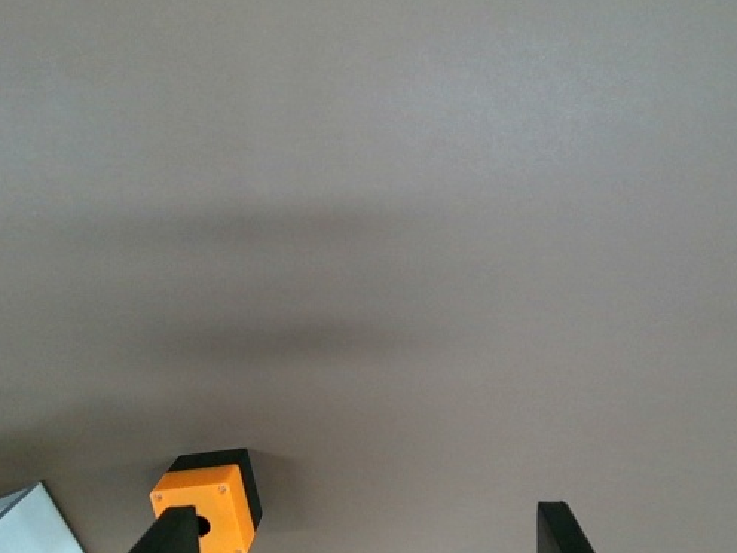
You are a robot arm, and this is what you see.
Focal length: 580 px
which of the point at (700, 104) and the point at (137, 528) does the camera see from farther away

As for the point at (700, 104) and the point at (137, 528), the farther away is the point at (137, 528).

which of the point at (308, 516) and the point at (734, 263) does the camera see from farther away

As for the point at (308, 516) and the point at (734, 263), the farther away is the point at (308, 516).

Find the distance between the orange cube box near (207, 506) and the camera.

The orange cube box near (207, 506) sits 19.8 inches from the camera.

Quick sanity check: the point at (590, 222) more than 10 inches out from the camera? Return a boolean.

True

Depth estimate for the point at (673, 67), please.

From the viewpoint of this photo, the point at (673, 67) is 18.0 inches away.

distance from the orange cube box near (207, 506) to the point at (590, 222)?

Straight-line distance, the orange cube box near (207, 506) to the point at (590, 222): 16.3 inches.

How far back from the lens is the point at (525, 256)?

The scene depth at the point at (525, 256) is 19.6 inches.

